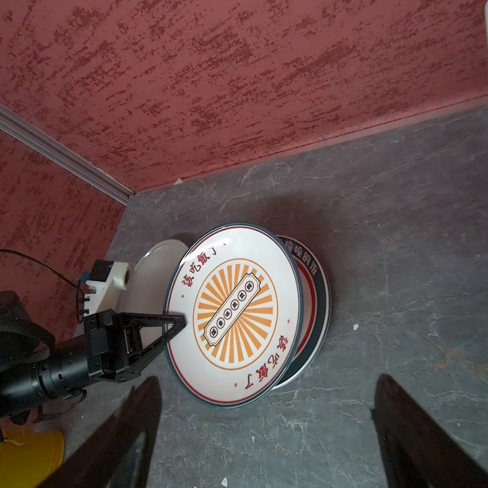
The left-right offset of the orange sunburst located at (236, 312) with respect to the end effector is 3.0 cm to the left.
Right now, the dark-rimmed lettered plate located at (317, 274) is 27.4 cm from the gripper tips.
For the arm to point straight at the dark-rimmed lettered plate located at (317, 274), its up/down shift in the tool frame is 11.5 cm down.
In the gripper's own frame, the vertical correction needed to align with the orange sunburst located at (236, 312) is 14.2 cm down.
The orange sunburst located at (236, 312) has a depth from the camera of 33.7 cm.
